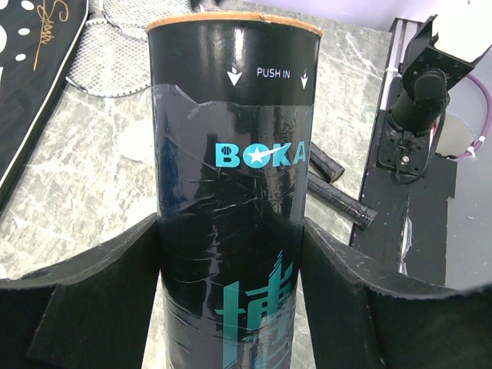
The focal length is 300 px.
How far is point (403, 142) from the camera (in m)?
0.449
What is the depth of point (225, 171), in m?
0.098
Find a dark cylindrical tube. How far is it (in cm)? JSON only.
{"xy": [234, 73], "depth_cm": 9.0}
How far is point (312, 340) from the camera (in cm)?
11.4
